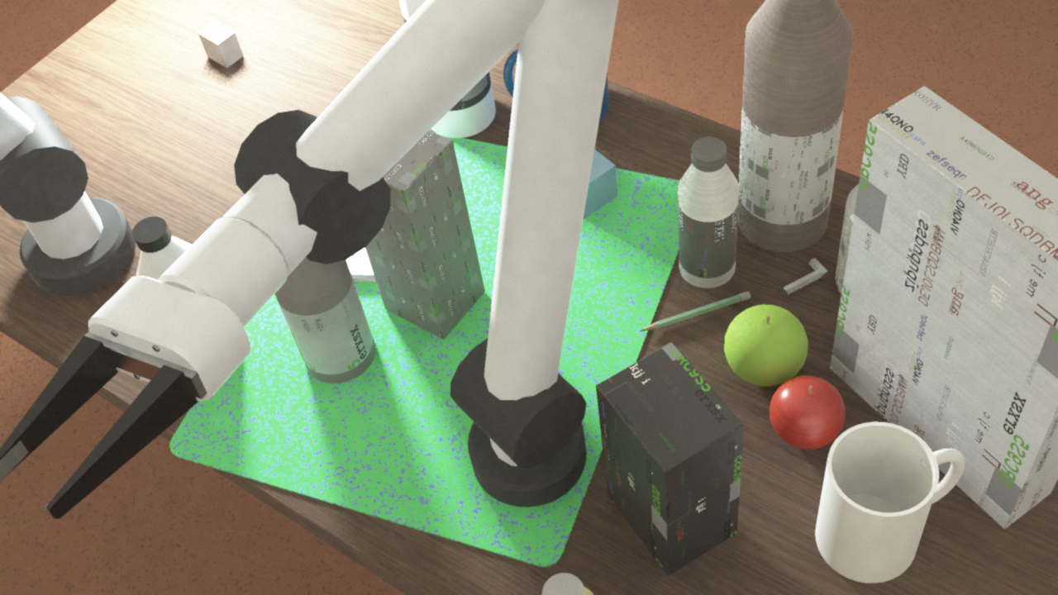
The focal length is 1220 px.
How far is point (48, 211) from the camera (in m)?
1.15
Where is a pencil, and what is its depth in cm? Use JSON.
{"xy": [698, 311], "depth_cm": 113.2}
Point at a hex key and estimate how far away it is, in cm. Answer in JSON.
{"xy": [807, 278], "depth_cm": 114.3}
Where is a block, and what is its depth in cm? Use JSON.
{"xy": [221, 44], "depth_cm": 140.5}
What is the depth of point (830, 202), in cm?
116.1
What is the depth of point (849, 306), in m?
1.00
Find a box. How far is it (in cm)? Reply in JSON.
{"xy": [956, 299], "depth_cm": 87.1}
